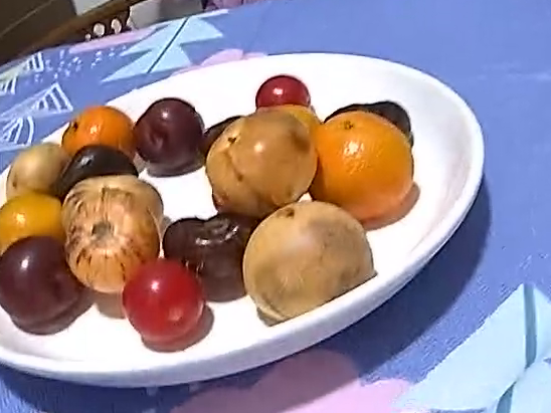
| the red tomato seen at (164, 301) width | 2.9 cm |
